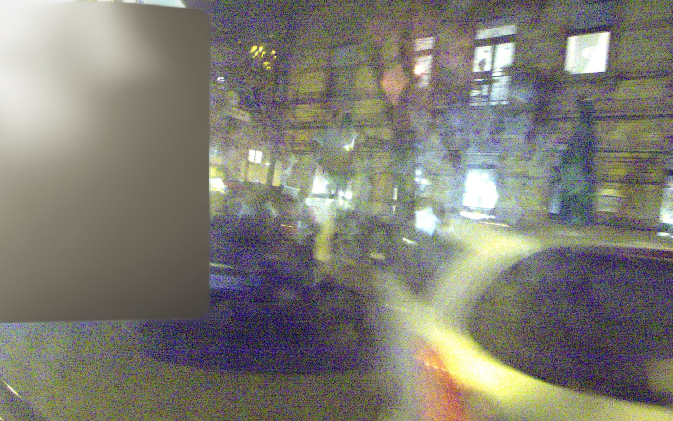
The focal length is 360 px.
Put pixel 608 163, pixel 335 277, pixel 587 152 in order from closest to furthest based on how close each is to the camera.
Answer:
pixel 335 277 → pixel 587 152 → pixel 608 163

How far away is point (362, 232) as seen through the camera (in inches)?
332

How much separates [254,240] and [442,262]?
1.73m

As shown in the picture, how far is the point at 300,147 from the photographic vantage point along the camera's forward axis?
14484 millimetres

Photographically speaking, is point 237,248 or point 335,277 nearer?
point 237,248

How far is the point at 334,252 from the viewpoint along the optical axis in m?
8.87

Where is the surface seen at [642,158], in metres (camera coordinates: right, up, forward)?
(7.45, 1.21, 8.73)

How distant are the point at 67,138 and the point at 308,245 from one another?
34.3 meters

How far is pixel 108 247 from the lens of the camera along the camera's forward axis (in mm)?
4388

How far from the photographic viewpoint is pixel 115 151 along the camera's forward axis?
103ft

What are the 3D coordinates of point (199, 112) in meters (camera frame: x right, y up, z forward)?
(-3.64, 2.52, 9.57)

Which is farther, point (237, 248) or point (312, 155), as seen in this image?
point (312, 155)

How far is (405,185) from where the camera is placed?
351 inches

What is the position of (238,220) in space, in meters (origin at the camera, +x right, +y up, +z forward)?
(-0.87, -0.08, 3.16)

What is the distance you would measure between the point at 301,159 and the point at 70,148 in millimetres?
23696

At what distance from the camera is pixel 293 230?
341 cm

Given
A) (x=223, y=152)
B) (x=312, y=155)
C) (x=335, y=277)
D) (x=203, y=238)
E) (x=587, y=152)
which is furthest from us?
(x=312, y=155)

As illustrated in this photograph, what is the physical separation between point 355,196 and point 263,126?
4.34 metres

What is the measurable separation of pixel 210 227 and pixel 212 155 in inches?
318

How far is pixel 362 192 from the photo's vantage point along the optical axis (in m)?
12.9

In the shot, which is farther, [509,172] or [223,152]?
[223,152]

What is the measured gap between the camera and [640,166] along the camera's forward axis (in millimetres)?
8840

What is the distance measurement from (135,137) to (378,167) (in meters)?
28.0
